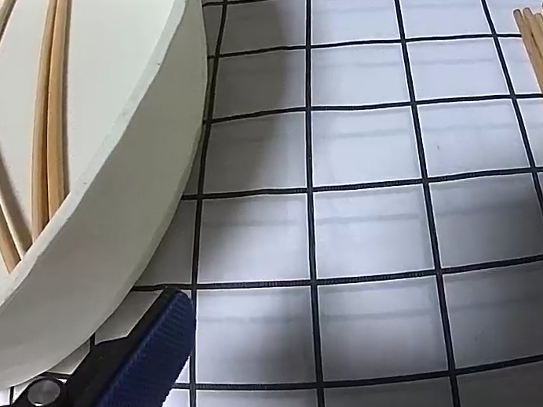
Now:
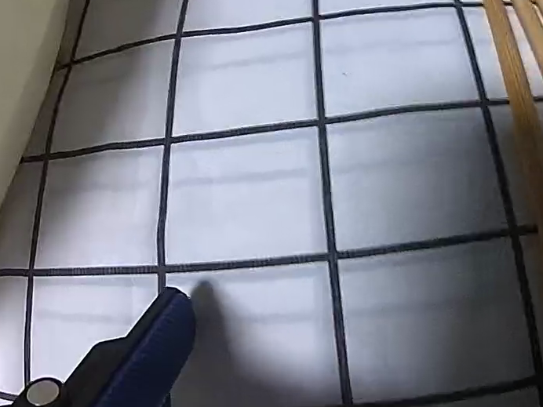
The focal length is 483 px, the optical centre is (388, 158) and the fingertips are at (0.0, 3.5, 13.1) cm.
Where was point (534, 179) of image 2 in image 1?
out of view
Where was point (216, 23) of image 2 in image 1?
[336, 101]
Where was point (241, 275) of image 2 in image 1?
[374, 285]
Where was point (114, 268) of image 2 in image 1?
[272, 282]
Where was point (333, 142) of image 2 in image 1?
[434, 195]
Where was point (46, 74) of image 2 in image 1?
[201, 131]
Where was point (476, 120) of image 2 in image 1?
[528, 181]
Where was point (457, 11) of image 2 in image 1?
[512, 101]
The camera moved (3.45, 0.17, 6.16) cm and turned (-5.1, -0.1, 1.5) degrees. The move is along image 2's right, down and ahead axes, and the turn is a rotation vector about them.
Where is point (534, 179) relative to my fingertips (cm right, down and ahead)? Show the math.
In image 1: out of view, so can't triangulate
Depth by eye ~ 12.7 cm
Right of the camera ~ 4.0 cm
Down from the camera ~ 0.6 cm
From the fingertips = (right, down, depth) - fingertips = (4.0, 0.6, 12.7) - (0.0, 3.5, 13.1) = (4.0, -2.9, -0.4) cm
Would the fingertips close on that exact spot? no
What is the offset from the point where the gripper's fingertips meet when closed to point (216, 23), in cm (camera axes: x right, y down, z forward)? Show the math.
In image 1: (336, 101)
Lens distortion: too large to triangulate
Depth by eye ~ 15.3 cm
Right of the camera ~ -5.8 cm
Down from the camera ~ -4.6 cm
From the fingertips = (right, down, depth) - fingertips = (-5.8, -4.6, 15.3) - (0.0, 3.5, 13.1) = (-5.8, -8.1, 2.2) cm
Would the fingertips close on that exact spot? no
